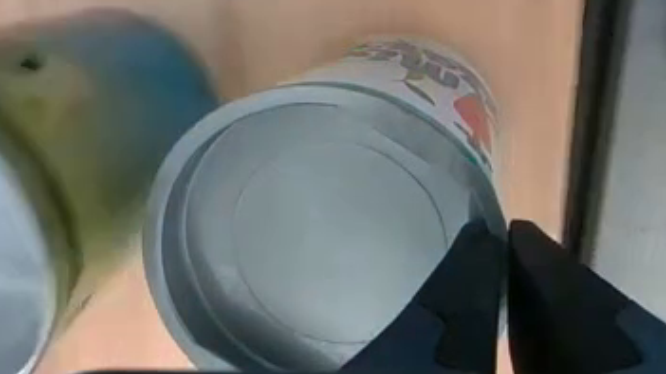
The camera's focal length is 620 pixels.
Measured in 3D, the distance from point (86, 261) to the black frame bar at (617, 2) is 19 centimetres.
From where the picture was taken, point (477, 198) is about 10 centimetres away.
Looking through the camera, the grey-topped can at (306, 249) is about 12 centimetres away.
